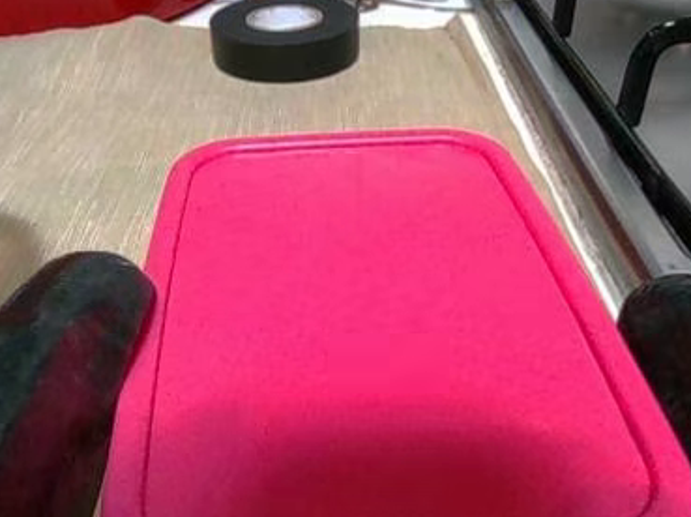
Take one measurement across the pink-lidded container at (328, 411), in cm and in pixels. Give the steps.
Real span ~ 5.9 cm
Edges: (117, 411), (660, 411)
Span in the image = 660 - 117 = 543 px
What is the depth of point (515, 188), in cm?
12.4
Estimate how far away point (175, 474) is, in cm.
7.6
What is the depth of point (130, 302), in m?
0.093
